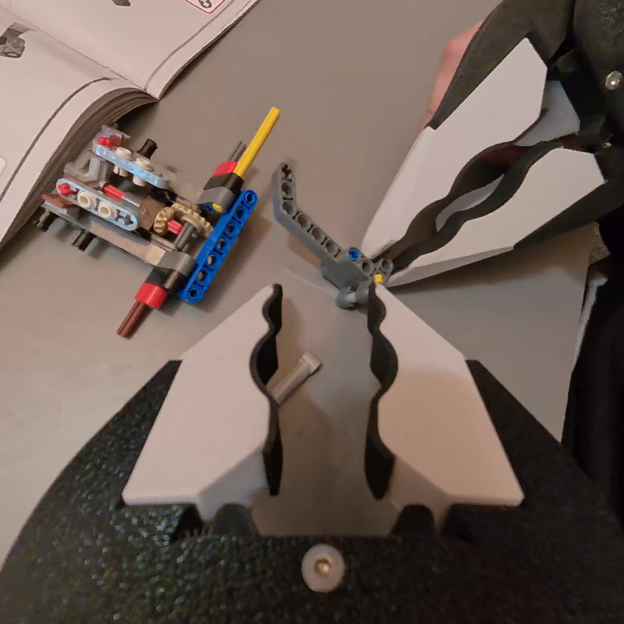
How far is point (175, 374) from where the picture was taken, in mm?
about 91 mm

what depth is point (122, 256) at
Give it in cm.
about 16.0 cm

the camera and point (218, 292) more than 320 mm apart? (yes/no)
no

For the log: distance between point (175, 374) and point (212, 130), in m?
about 0.151 m

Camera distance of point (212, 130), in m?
about 0.191 m

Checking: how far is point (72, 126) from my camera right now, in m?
about 0.151 m

